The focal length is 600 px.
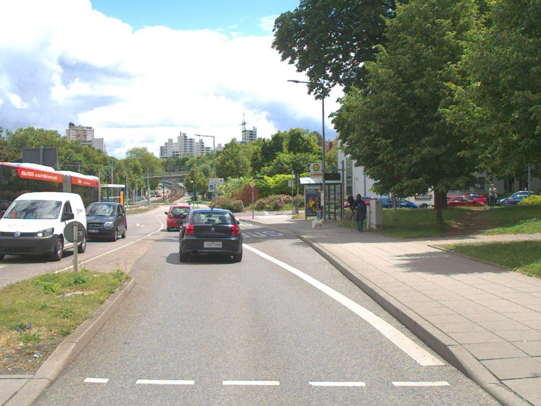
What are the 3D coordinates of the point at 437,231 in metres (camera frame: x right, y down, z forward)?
(6.31, 1.03, 22.77)

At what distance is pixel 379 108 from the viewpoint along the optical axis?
23.4 meters

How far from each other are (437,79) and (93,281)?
16.3 metres

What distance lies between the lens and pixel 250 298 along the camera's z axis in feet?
32.8

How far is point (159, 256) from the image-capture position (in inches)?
721

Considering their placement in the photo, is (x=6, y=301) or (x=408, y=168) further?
(x=408, y=168)

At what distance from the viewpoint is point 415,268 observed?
1272cm

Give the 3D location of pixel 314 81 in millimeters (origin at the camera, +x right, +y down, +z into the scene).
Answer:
(2490, -6586, 34083)

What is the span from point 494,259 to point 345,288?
4454 mm

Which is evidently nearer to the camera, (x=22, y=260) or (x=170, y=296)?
(x=170, y=296)

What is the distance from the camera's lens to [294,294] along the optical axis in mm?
10400

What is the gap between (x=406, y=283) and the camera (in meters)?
10.6

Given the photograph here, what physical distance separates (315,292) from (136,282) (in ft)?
11.8

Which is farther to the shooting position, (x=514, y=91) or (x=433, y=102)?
(x=433, y=102)

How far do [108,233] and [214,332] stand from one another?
1788 cm

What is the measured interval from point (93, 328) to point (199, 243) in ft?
28.0

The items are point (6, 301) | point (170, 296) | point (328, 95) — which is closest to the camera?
point (6, 301)

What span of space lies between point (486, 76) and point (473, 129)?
2193mm

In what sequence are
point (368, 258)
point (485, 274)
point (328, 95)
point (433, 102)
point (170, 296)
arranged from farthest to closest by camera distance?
1. point (328, 95)
2. point (433, 102)
3. point (368, 258)
4. point (485, 274)
5. point (170, 296)

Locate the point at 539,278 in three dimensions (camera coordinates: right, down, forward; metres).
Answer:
(4.84, 1.29, 10.81)

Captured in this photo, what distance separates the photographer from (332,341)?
687 cm

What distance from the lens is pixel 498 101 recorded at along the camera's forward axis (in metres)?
15.2

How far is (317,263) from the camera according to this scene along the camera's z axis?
15.5m
